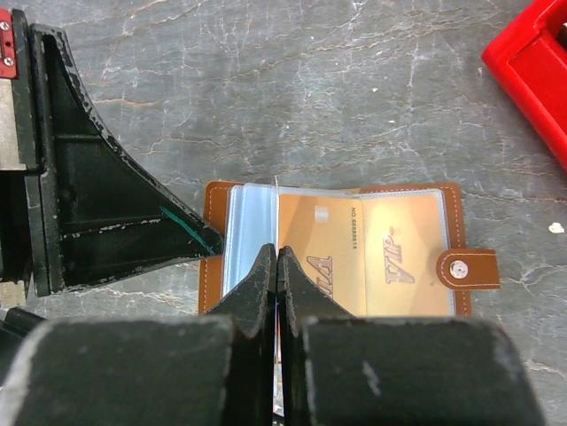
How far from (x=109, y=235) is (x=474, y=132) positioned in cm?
21.4

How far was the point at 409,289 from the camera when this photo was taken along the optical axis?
198 millimetres

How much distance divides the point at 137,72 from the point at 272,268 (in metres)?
0.24

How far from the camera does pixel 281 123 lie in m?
0.25

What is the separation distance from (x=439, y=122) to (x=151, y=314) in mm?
233

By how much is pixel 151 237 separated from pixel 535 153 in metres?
0.22

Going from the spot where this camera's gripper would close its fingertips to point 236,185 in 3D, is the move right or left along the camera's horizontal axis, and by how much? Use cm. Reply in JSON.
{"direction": "left", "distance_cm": 2.2}

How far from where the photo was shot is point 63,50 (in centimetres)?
12.2

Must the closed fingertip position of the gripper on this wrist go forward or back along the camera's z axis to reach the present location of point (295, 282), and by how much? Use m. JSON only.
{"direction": "back", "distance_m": 0.047}

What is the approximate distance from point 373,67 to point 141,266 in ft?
0.64

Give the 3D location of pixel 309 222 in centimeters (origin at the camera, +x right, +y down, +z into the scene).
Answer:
(1.6, 0.5, 19.9)

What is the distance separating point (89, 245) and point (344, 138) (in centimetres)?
16.3

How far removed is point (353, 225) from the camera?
0.681 ft

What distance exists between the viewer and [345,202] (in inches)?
8.22

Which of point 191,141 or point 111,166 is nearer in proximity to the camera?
point 111,166

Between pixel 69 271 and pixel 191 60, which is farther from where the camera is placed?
pixel 191 60

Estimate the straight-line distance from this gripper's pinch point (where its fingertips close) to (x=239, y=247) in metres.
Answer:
0.04

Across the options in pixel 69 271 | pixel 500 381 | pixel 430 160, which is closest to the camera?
pixel 500 381

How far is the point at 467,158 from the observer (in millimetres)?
212

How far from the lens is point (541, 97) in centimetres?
17.6

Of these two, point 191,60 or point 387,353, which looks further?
point 191,60

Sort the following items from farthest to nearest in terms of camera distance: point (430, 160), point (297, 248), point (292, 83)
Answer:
point (292, 83), point (430, 160), point (297, 248)

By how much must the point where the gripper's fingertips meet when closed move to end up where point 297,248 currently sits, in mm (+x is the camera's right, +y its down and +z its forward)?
(11, 2, 43)

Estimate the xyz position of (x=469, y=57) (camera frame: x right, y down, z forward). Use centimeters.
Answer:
(12.2, -10.2, 22.3)

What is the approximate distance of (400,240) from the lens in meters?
0.20

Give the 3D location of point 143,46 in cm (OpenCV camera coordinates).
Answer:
(-11.6, -14.0, 28.8)

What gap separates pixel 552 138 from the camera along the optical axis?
0.580ft
